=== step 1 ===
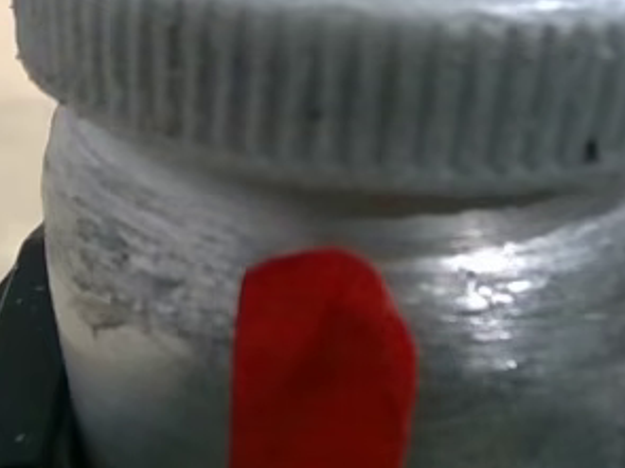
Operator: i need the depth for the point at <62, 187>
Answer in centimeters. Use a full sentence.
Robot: In camera coordinates, the point at <62, 187> has a depth of 6 centimetres.
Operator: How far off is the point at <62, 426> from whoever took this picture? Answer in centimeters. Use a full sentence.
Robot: The distance between the lens and the point at <62, 426> is 6 centimetres.
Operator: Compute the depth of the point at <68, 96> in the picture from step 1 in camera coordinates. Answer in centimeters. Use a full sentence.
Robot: By my estimate, the point at <68, 96> in the picture from step 1 is 6 centimetres from the camera.
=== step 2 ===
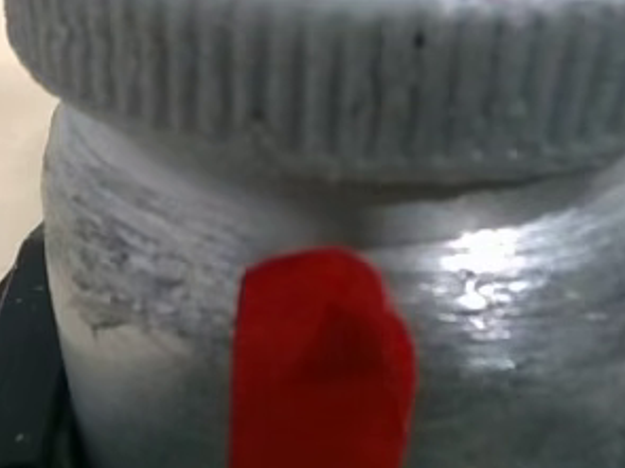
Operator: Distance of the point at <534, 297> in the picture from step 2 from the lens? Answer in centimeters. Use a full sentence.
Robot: The point at <534, 297> in the picture from step 2 appears at a camera distance of 6 centimetres.
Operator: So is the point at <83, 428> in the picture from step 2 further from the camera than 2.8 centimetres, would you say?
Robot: yes
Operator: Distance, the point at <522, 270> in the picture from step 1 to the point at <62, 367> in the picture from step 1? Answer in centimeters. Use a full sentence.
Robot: The estimated distance from the point at <62, 367> in the picture from step 1 to the point at <522, 270> in the picture from step 1 is 3 centimetres.
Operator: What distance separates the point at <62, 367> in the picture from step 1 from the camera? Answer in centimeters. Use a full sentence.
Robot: Relative to the camera, the point at <62, 367> in the picture from step 1 sits at a depth of 6 centimetres.
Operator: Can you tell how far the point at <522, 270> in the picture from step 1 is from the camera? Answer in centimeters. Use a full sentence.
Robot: The picture puts the point at <522, 270> in the picture from step 1 at a depth of 6 centimetres.
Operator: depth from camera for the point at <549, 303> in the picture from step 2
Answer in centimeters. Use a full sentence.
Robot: The picture puts the point at <549, 303> in the picture from step 2 at a depth of 6 centimetres.
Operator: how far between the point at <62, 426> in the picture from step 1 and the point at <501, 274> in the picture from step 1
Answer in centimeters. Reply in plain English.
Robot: Straight-line distance, the point at <62, 426> in the picture from step 1 to the point at <501, 274> in the picture from step 1: 3 centimetres.
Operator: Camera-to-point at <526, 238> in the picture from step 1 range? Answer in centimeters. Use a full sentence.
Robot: The depth at the point at <526, 238> in the picture from step 1 is 6 centimetres.
